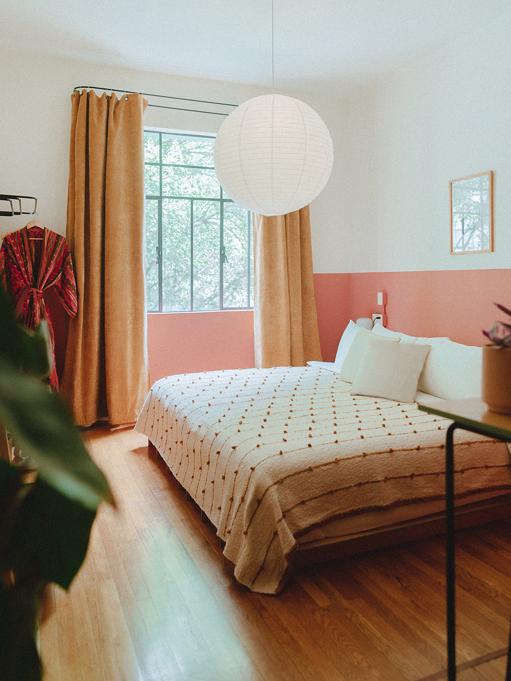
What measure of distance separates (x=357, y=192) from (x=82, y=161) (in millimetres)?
2498

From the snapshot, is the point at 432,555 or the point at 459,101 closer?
the point at 432,555

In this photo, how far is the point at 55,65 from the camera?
399 cm

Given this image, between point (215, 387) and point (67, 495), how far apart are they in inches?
117

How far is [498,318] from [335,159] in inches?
92.3

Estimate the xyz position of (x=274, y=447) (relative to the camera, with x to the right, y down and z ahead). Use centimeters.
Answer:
(8, 44, 211)

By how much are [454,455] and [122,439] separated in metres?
2.45

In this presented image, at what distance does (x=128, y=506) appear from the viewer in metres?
2.69

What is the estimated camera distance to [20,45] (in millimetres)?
3770

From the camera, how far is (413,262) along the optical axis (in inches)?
164

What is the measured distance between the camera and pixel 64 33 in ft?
11.7

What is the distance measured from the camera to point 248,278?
194 inches

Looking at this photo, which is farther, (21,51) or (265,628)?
(21,51)

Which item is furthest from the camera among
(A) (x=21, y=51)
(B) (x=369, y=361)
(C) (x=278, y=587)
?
(A) (x=21, y=51)

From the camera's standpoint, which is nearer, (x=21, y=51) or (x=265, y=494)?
(x=265, y=494)

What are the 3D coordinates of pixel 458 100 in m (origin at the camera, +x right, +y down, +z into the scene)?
(1.42, -1.69, 3.60)

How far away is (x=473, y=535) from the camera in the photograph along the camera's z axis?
7.72 feet

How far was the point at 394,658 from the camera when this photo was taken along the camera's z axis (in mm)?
1558

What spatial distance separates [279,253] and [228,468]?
2798 millimetres

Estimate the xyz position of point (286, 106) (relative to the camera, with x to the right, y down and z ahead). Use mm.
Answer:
(146, -1108, 2420)

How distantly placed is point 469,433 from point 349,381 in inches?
44.2

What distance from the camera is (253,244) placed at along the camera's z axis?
464 cm

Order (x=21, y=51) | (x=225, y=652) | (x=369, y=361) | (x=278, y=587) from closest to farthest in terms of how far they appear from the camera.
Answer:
(x=225, y=652), (x=278, y=587), (x=369, y=361), (x=21, y=51)
